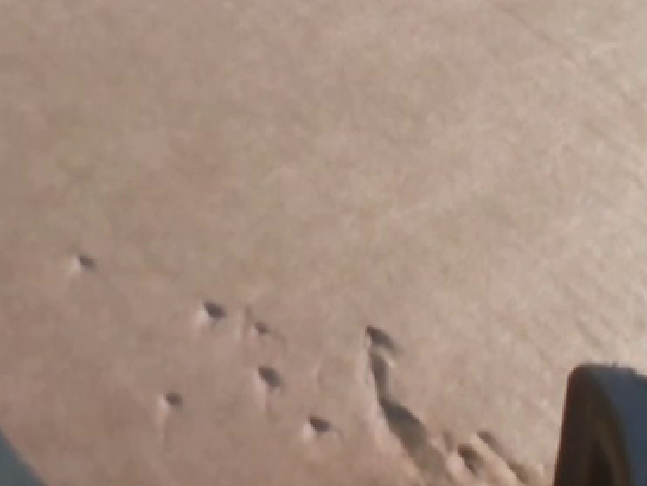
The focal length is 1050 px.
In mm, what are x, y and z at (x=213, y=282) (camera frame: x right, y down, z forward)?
(-15, 5, 141)

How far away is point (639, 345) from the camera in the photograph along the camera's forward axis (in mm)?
154

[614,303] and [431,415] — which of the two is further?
[614,303]

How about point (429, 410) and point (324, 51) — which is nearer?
point (429, 410)

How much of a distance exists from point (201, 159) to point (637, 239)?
0.225ft

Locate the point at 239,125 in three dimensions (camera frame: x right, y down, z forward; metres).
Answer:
(-0.013, -0.018, 0.162)

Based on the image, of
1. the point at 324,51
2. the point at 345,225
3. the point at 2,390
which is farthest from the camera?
the point at 324,51

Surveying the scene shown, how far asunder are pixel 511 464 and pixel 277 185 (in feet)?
0.17

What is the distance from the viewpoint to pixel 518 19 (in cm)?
19.9

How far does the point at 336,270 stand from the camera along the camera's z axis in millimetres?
148

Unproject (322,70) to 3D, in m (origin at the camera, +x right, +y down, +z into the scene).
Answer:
(0.000, -0.029, 0.176)

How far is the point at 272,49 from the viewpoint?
0.579 feet

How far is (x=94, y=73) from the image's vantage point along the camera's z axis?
0.16 meters

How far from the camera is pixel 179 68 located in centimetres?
16.8

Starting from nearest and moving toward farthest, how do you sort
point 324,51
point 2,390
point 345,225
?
point 2,390 < point 345,225 < point 324,51

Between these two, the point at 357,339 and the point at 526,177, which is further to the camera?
the point at 526,177

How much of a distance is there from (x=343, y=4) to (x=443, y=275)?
0.06 m

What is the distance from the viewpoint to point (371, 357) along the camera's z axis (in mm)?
140

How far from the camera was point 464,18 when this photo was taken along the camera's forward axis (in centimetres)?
19.5

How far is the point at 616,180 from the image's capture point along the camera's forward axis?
0.577 feet

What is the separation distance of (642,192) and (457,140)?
0.03 metres

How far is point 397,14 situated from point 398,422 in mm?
85

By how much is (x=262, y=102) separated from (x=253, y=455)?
0.206 feet
